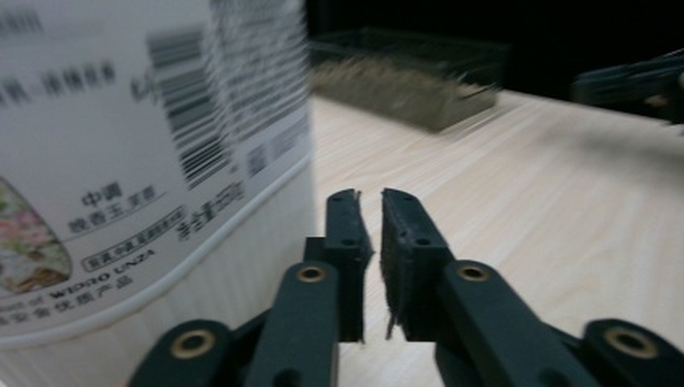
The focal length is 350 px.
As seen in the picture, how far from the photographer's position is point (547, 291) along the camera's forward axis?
7.86 inches

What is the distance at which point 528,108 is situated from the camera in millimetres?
443

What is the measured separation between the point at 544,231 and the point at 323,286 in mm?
231

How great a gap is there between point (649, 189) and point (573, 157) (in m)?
0.067

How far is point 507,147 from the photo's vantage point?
0.354 metres

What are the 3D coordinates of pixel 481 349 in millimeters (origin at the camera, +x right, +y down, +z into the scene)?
(22, 24, 53)

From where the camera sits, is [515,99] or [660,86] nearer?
[660,86]

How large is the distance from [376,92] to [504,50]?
5.86 inches

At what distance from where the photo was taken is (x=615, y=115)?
0.424 m

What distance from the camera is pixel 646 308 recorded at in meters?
0.186

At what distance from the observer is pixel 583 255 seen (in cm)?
22.3

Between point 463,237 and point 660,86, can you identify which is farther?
point 660,86

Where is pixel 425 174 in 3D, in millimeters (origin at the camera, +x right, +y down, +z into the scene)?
(76, -16, 313)

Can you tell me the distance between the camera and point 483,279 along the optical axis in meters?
0.068

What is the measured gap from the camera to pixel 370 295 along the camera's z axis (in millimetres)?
199

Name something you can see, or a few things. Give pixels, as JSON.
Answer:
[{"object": "bottle", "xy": [147, 145]}]

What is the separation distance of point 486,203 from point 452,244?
60mm
